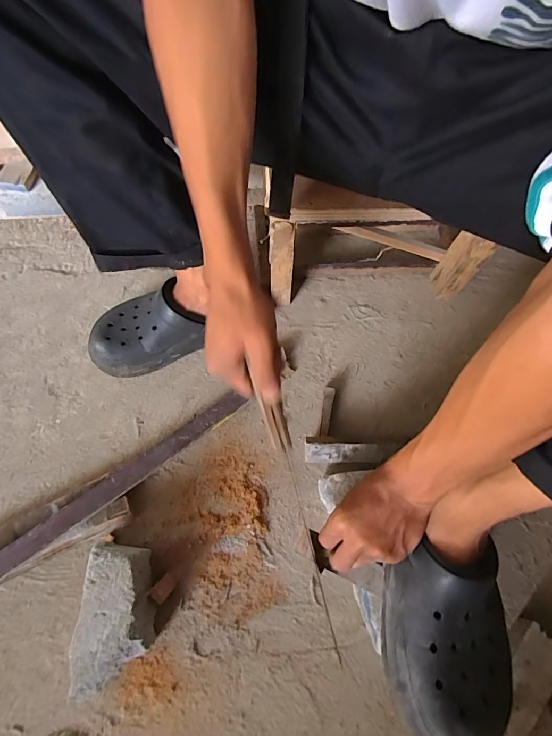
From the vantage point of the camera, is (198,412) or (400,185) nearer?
(400,185)

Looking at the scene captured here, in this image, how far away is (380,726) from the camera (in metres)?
0.452

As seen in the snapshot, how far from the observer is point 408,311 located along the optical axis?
2.160 ft

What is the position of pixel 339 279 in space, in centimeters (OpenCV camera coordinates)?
(11.2, -15.6, 67.8)

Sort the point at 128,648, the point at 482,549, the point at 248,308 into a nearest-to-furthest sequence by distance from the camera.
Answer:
the point at 248,308 → the point at 482,549 → the point at 128,648

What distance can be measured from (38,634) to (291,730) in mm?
330

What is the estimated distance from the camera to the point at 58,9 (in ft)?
0.981

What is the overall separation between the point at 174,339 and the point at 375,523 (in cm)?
36.7

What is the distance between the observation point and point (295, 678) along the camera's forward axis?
0.467 m

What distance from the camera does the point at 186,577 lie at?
0.500 m

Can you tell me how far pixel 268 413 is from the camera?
13.80 inches

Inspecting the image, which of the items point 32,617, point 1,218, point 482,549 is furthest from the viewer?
point 1,218

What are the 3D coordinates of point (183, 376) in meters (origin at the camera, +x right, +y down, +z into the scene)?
(-0.147, 0.014, 0.607)

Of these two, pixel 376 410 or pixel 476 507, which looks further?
pixel 376 410

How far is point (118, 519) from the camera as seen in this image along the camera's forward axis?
20.21 inches

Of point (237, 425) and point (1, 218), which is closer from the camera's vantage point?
point (237, 425)

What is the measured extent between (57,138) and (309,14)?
25.8 centimetres

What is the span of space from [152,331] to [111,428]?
16.1cm

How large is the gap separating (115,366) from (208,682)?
16.67 inches

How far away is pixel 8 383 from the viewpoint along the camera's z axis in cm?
59.8

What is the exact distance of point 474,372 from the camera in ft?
0.800

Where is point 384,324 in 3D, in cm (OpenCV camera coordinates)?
(18.5, -7.4, 64.9)

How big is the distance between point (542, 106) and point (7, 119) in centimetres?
48.1
